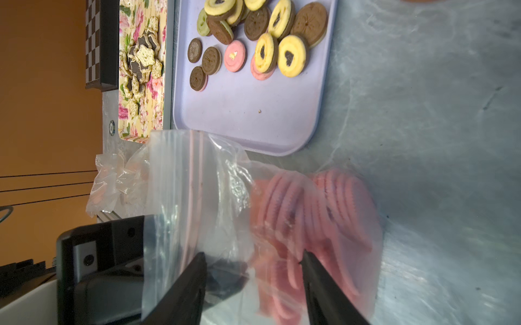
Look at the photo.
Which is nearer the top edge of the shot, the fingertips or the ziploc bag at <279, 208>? The ziploc bag at <279, 208>.
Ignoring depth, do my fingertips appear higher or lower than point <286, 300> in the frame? Higher.
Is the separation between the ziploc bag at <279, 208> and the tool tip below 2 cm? No.
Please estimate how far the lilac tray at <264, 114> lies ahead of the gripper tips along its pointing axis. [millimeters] 130 mm.
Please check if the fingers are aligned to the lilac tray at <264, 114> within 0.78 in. No.
